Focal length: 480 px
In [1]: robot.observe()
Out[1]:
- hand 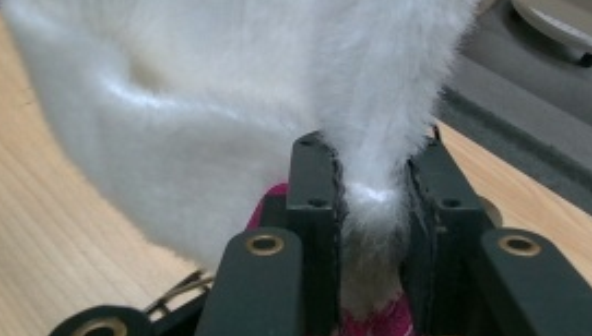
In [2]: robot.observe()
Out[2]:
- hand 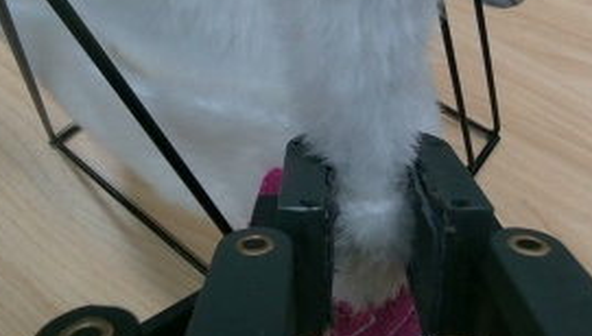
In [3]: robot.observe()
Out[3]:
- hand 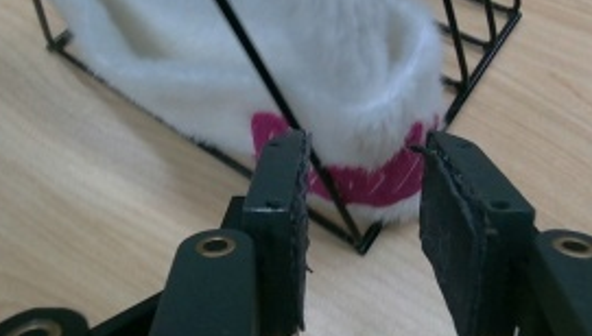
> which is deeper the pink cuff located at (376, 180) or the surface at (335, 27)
The pink cuff located at (376, 180), I'd say.
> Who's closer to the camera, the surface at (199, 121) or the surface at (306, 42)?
That's the surface at (306, 42).
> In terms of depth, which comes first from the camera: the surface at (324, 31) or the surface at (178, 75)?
The surface at (324, 31) sits closer.
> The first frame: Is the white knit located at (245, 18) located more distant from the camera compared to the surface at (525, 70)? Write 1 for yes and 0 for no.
0
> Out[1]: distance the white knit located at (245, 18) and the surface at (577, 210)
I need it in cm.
It's about 43.0 cm.
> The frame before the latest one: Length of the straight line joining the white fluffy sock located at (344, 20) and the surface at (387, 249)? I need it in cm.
Around 4.5 cm, point to point.
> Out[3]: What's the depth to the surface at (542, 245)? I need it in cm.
6.9 cm from the camera.
